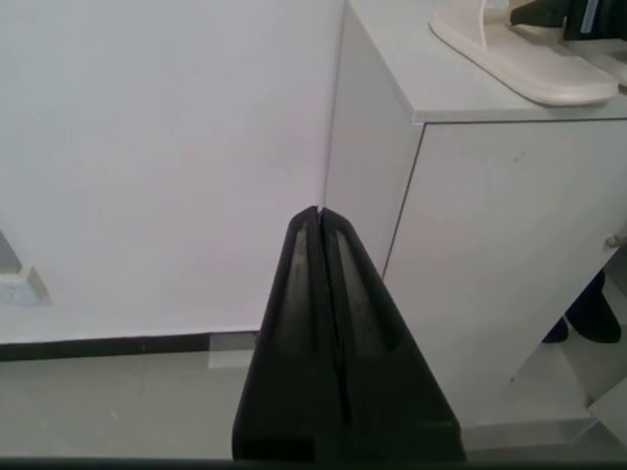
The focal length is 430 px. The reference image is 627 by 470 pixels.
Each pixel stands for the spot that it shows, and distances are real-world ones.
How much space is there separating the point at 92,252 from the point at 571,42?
0.78m

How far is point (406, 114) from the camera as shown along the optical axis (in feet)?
1.15

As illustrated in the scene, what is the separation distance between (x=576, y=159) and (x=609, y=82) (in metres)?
0.07

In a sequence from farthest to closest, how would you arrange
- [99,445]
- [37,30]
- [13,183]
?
[99,445] > [13,183] > [37,30]

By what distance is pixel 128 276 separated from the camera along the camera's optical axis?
2.721 ft

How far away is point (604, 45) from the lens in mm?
407

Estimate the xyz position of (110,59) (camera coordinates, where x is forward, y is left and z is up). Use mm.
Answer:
(559, 279, 240)

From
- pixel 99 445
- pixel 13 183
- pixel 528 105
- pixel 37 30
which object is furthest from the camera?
pixel 99 445

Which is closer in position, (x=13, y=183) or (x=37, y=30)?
(x=37, y=30)

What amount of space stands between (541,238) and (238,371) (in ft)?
2.46

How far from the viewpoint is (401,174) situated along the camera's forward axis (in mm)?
374

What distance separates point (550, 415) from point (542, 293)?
497mm

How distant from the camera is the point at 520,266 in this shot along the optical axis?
0.50 metres

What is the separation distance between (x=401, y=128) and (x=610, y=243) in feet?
0.98

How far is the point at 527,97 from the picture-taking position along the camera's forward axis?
0.36 metres

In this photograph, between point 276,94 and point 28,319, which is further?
point 28,319

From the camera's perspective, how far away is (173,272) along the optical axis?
0.84m

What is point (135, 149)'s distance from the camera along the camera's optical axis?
0.65 metres

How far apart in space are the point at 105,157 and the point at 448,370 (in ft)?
2.07

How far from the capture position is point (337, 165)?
2.075 ft

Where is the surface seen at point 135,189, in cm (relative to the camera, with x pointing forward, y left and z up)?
(69.7, 30.4, 7.6)

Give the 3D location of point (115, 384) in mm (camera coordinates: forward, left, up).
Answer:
(951, 466, -351)
